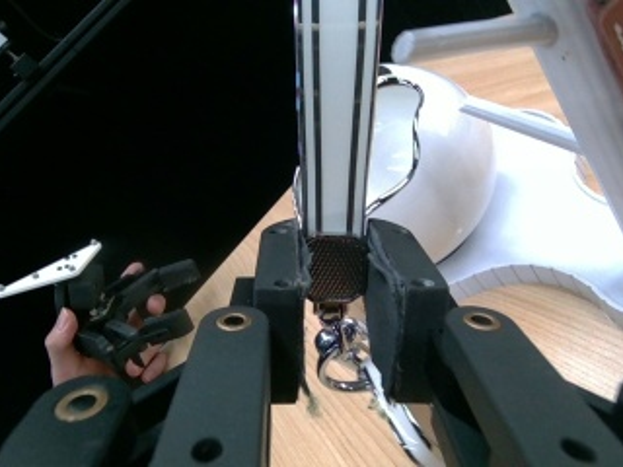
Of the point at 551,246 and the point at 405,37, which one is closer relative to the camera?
the point at 405,37

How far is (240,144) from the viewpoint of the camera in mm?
1059

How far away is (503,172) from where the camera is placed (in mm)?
280

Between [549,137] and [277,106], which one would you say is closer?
[549,137]

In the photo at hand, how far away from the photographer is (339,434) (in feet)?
0.81

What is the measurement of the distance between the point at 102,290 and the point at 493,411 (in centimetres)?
43.0

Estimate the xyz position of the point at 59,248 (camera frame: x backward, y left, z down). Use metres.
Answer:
(-0.956, 0.583, 0.034)

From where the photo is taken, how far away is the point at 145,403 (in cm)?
6.3

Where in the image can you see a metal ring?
(333, 353)

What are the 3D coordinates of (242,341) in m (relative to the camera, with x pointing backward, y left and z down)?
(-0.065, 0.011, 0.017)

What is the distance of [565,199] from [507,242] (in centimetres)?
3.8

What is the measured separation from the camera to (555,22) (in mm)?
118

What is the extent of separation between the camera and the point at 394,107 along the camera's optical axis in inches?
9.43

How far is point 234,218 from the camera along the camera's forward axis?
3.628ft

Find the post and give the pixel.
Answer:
(612, 146)

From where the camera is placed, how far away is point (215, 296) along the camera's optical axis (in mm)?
483

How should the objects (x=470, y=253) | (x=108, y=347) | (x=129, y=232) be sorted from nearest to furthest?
(x=470, y=253) → (x=108, y=347) → (x=129, y=232)

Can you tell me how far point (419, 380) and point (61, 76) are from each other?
1.04 meters
